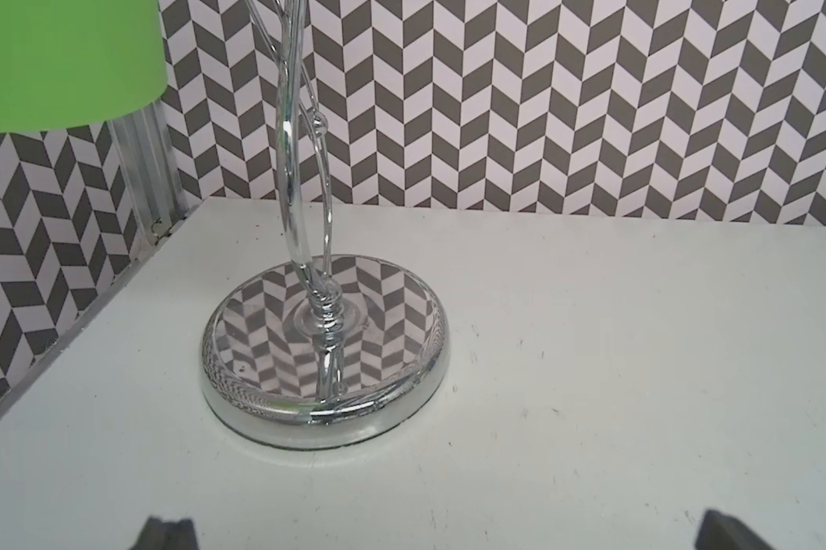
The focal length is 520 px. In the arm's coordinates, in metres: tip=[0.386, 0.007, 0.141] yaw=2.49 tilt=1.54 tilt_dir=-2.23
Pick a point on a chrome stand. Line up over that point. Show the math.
Chrome stand: pixel (325, 341)
Spot straight below the gripper: below the image
Offset right in the image ≈ -0.052 m
Offset up in the image ≈ 0.183 m
Image right, in the arm's axes = (cos(yaw), sin(yaw)) = (cos(2.49), sin(2.49)) = (-0.795, 0.606)
Image up, in the arm's axes = (-sin(yaw), cos(yaw)) = (-0.606, -0.795)
Move = offset right · image right + offset up · image up = -0.052 · (-0.795, 0.606) + 0.183 · (-0.606, -0.795) = (-0.070, -0.177) m
Goal = tip + move = (0.386, 0.007) + (-0.070, -0.177) = (0.316, -0.170) m
Distance to move = √((-0.070)² + (-0.177)²) = 0.190 m
Lined up to begin with (within 0.02 m)? 0.190 ≥ 0.02, so no
